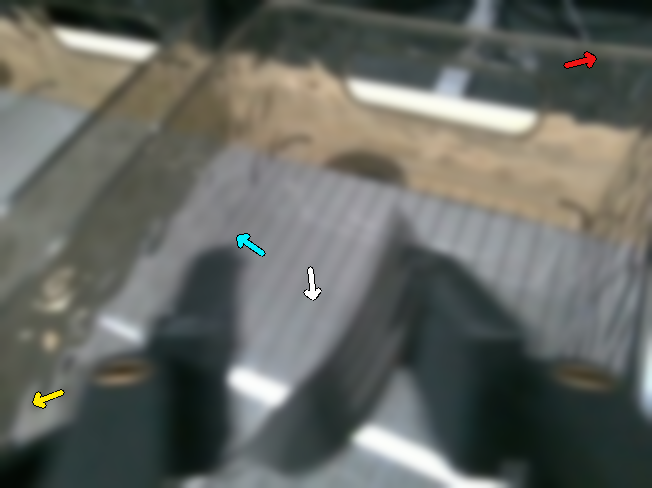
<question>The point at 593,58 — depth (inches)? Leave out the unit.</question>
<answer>7.4</answer>
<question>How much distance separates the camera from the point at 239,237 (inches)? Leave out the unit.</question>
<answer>9.4</answer>
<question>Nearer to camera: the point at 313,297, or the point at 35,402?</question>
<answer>point at 35,402</answer>
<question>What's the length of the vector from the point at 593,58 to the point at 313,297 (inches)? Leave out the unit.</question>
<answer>5.2</answer>
